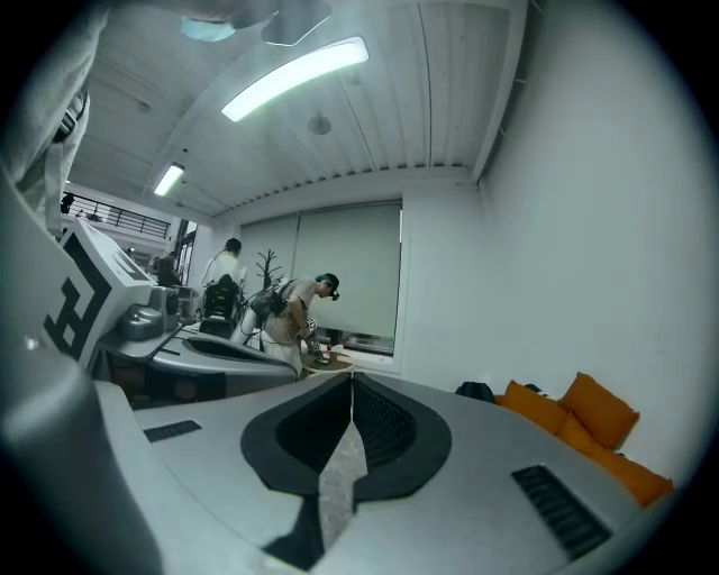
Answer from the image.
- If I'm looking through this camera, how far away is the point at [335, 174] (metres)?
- 2.15 meters.
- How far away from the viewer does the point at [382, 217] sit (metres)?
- 2.23 meters.
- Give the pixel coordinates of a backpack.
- [475, 391]
